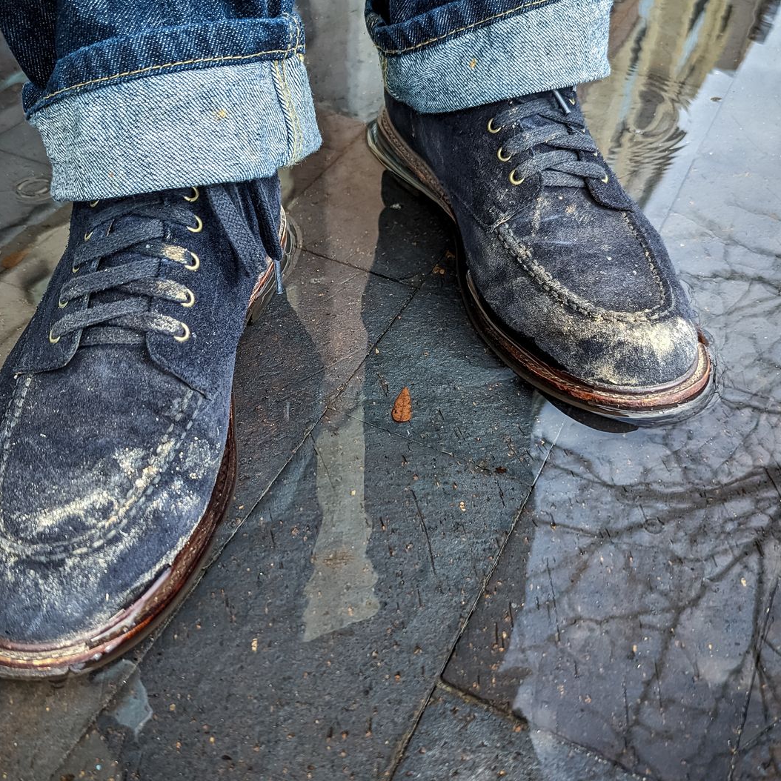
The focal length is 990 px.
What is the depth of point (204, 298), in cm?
48.0
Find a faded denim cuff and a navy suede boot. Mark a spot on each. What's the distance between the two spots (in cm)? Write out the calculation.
Faded denim cuff: pixel (175, 110), depth ≈ 44.7 cm
Navy suede boot: pixel (110, 430), depth ≈ 43.5 cm
Difference across the image ≈ 14.5 cm
Depth difference = 44.7 - 43.5 = 1.2 cm
Total distance = √(difference across the image² + depth difference²) = √(14.5² + 1.2²) = 14.5 cm
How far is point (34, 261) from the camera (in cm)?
61.2
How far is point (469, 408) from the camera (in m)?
0.515
